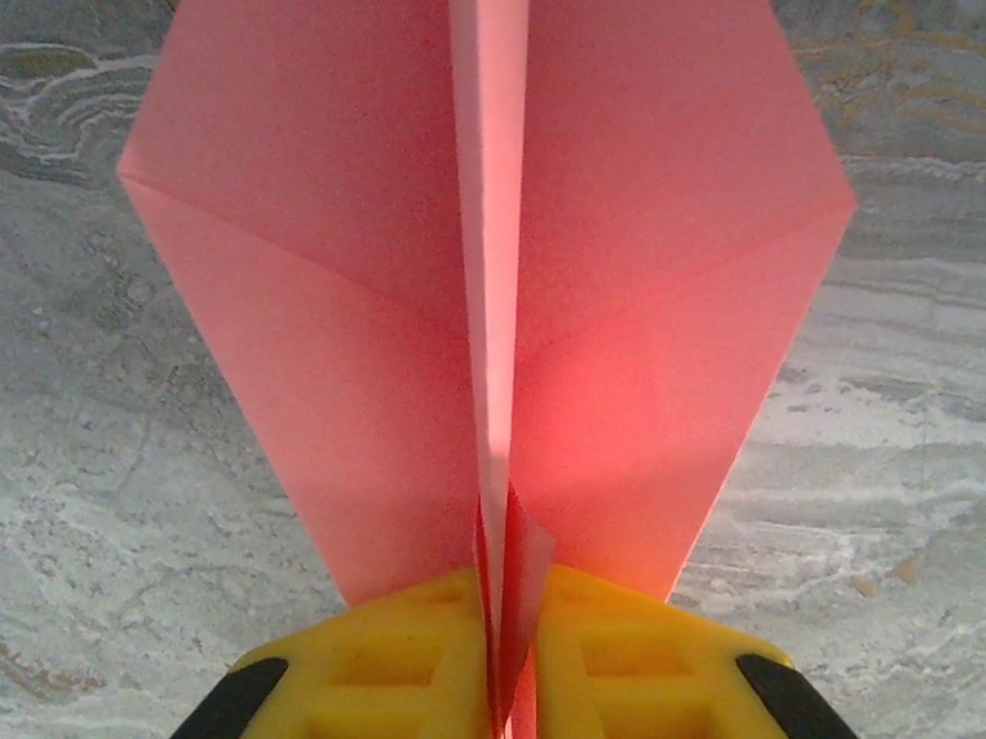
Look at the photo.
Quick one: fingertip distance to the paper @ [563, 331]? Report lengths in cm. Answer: The distance separating the paper @ [563, 331] from the fingertips is 4.2 cm.
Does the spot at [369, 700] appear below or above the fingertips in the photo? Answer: The spot at [369, 700] appears below the fingertips in the photo.
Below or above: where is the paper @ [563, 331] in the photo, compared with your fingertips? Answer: In the photo, the paper @ [563, 331] is above the fingertips.
